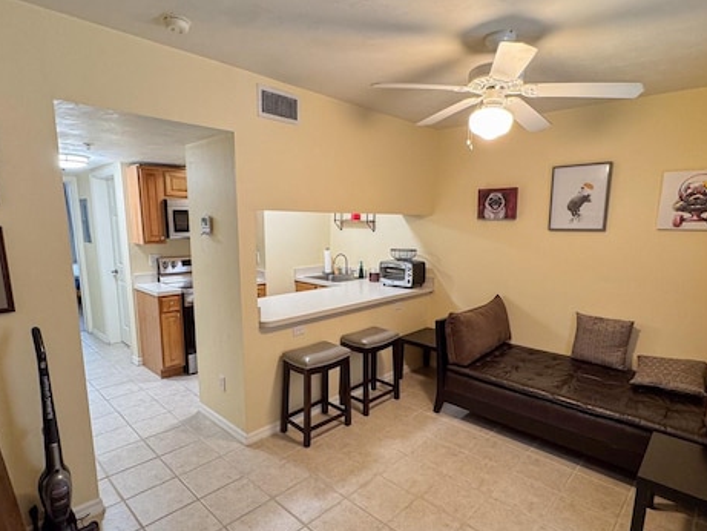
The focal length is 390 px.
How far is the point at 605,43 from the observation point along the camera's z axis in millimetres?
2122

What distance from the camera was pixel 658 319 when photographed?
116 inches

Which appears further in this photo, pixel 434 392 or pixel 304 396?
pixel 434 392

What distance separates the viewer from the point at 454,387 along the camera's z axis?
3.12 meters

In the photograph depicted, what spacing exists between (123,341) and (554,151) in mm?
5336

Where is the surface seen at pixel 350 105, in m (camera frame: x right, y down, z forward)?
(-0.03, -1.29, 3.27)

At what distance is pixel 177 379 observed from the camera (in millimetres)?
4003

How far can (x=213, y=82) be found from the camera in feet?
7.98

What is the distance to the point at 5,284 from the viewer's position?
1789 mm

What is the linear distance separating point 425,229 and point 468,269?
668 mm

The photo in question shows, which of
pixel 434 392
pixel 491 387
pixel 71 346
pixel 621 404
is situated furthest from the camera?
pixel 434 392

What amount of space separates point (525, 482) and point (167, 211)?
4096 millimetres

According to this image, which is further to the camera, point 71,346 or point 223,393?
point 223,393

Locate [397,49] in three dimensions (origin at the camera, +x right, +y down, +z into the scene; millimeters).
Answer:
(243, -1166, 2215)

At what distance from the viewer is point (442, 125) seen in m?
3.97

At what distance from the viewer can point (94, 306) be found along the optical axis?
17.4ft

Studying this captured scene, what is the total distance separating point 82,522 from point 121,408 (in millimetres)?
1415

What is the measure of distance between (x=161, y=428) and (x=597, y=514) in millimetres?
3064

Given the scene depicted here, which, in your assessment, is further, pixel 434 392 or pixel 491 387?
pixel 434 392

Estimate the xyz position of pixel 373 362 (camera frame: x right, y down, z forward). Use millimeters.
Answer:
(184, 926, 3575)

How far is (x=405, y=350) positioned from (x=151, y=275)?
119 inches

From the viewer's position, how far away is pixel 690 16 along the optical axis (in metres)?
1.83

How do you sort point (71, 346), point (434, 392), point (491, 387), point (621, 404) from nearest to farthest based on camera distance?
point (71, 346)
point (621, 404)
point (491, 387)
point (434, 392)
